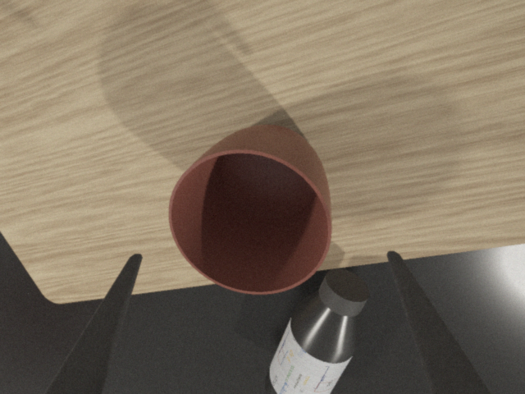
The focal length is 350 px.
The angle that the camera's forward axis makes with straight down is 28°.
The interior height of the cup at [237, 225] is 0.068 m.
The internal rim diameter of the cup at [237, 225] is 0.076 m.
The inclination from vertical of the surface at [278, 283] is 0°.
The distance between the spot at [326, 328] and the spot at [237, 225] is 0.087 m.
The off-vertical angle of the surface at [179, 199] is 0°.
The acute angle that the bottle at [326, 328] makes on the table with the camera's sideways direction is 75°.
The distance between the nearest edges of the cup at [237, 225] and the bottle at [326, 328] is 0.035 m.
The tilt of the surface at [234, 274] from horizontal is 89°.
